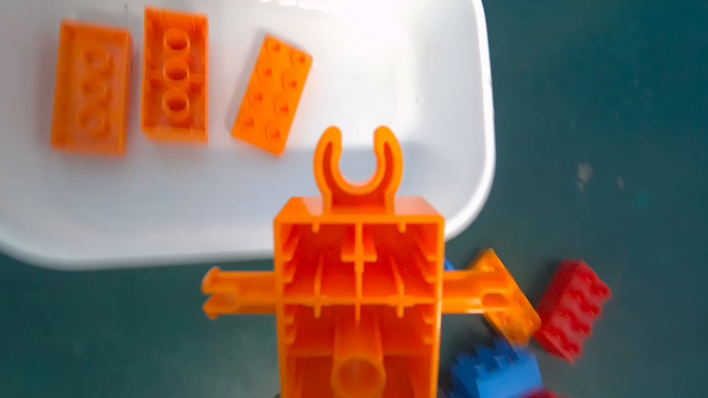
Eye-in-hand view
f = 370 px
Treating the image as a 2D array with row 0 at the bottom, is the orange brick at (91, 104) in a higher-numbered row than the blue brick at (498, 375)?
Yes.
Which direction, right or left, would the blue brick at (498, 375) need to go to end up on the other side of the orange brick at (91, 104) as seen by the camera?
Left.
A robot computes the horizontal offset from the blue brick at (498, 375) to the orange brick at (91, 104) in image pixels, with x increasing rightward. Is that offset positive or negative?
Negative.
